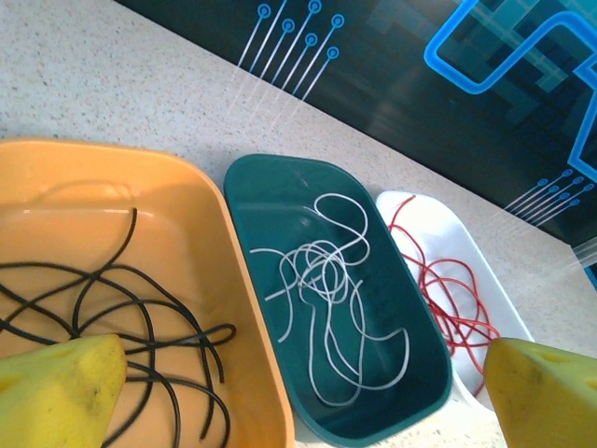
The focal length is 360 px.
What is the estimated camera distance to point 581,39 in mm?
508

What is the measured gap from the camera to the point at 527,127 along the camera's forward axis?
615mm

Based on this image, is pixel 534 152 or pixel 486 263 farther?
pixel 534 152

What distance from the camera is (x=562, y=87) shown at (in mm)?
562

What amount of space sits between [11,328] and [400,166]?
0.55 meters

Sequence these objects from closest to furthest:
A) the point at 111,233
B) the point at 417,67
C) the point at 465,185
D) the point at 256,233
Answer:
1. the point at 111,233
2. the point at 256,233
3. the point at 417,67
4. the point at 465,185

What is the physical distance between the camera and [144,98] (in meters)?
0.39

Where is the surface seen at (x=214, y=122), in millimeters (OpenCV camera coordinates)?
(-100, -119, 429)

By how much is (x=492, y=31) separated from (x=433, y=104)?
0.12 meters

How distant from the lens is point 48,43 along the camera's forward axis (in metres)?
0.37

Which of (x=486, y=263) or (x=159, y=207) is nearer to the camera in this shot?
(x=159, y=207)

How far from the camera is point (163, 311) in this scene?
10.63 inches

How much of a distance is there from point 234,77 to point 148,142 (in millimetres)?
202

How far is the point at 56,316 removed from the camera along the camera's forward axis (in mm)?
226

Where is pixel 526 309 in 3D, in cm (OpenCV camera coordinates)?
(35.7, 13.4, 56.3)

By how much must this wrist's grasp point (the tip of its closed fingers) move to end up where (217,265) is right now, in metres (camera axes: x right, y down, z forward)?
(-0.062, -0.003, 0.180)

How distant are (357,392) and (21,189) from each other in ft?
0.97

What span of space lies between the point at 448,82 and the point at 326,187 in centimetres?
31.3

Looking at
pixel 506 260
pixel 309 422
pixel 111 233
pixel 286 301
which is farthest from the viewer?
pixel 506 260

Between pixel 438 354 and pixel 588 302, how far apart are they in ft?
1.99

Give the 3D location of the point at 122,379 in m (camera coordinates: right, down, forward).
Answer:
(-0.047, 0.041, 0.095)

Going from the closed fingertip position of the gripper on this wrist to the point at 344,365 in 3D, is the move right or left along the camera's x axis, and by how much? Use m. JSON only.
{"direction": "right", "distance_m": 0.040}

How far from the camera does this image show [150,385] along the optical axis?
237 millimetres

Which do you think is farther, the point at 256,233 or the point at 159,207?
the point at 256,233

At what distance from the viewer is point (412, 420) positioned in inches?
9.85

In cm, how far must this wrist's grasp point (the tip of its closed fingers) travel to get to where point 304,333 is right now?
23.6

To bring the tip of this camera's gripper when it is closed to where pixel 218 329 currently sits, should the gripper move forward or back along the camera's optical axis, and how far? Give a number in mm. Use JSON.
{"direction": "forward", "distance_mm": 158}
